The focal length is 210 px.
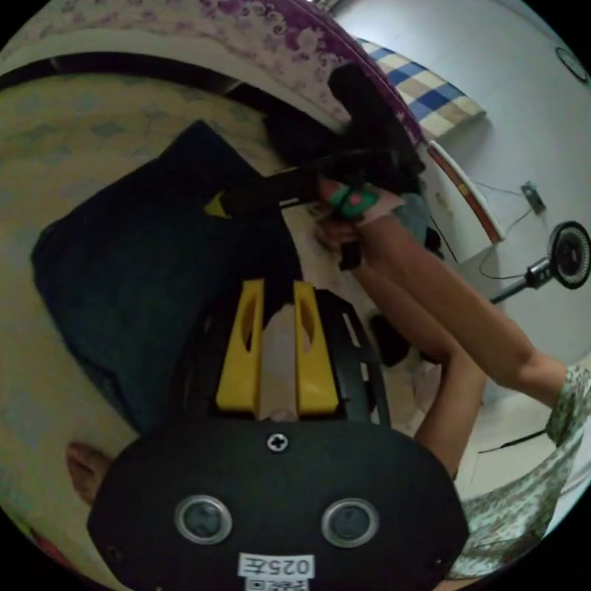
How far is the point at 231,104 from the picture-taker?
59.7 centimetres

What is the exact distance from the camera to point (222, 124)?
1.875 feet

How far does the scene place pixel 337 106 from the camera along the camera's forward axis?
650 millimetres

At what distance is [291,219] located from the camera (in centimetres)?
61.2

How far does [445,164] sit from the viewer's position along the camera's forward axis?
0.831 m

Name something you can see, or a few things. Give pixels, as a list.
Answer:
- jeans (143, 275)
- fan (568, 265)

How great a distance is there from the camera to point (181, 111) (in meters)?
0.449
